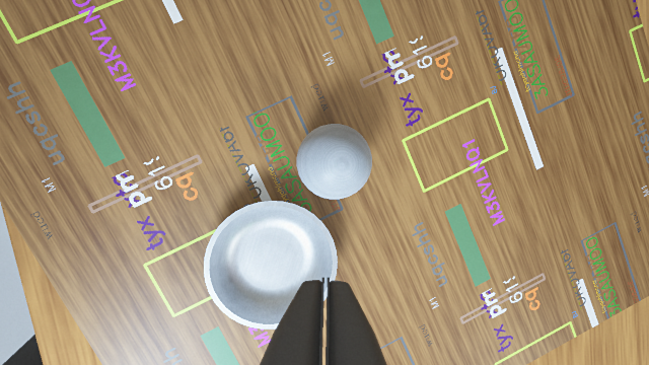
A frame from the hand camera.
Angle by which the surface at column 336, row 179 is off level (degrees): 24°
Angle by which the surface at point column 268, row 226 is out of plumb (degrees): 84°
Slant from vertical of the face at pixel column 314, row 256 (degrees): 51°
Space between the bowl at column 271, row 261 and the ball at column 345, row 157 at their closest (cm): 1.1 centimeters
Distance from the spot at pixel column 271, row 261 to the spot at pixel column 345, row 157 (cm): 8.5 centimeters
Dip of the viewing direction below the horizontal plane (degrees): 78°
